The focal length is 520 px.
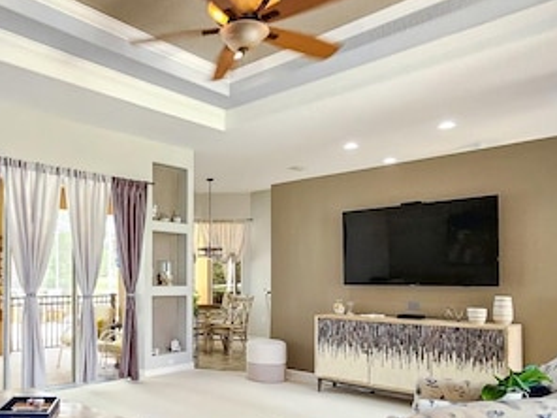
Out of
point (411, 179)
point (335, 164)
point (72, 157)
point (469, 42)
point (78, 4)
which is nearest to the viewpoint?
point (78, 4)

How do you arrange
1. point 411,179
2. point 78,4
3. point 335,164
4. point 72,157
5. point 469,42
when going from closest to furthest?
point 78,4 < point 469,42 < point 72,157 < point 411,179 < point 335,164

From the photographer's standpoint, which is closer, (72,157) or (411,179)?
(72,157)

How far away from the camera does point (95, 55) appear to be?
405 cm

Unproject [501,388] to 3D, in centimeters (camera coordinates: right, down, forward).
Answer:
(102, 88, 271)

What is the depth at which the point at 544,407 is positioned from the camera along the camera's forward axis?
164cm

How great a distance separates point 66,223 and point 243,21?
3209 mm

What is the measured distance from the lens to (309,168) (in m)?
7.72

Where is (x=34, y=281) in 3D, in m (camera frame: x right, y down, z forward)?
(-2.30, 0.67, 4.51)

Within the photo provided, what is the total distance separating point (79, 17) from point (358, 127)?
2.95m

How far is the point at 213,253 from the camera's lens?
9.40 m

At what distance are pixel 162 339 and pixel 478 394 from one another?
3.88m

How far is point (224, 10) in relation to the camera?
3097 mm

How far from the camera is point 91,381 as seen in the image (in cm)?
503

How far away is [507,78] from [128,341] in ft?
13.5

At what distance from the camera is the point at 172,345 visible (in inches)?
245

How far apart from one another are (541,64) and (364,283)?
8.30 ft

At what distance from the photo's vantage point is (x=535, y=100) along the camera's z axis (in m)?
5.36

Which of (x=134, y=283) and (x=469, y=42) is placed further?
(x=134, y=283)

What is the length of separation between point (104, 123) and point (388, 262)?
326cm

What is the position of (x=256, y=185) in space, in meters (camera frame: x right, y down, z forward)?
(-0.45, -0.35, 9.06)

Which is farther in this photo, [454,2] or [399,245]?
[399,245]

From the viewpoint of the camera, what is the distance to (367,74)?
15.0 ft
